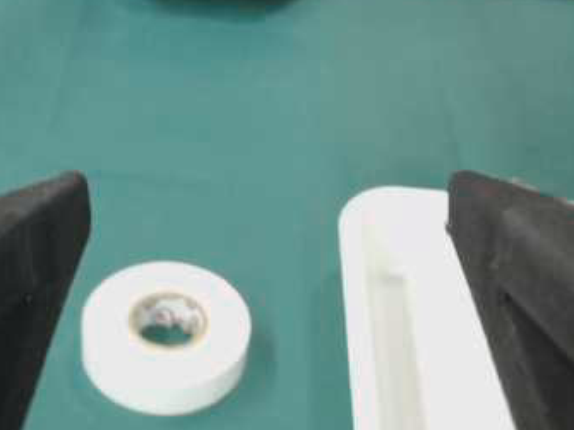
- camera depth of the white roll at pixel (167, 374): 47 cm.
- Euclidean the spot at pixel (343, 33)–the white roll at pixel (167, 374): 33 cm.
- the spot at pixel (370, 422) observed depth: 43 cm.
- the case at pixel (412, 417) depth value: 49 cm.
